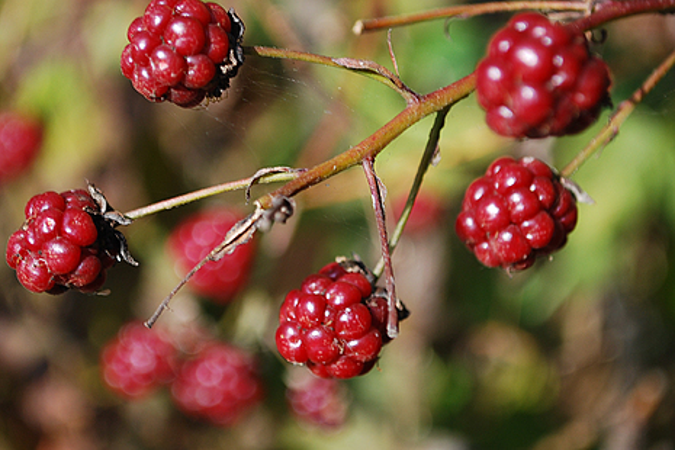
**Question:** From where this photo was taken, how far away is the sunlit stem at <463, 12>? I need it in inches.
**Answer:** 4.7

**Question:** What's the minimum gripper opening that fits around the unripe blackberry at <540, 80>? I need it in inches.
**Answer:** 0.5

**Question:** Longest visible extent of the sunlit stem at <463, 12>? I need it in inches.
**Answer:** 1.0

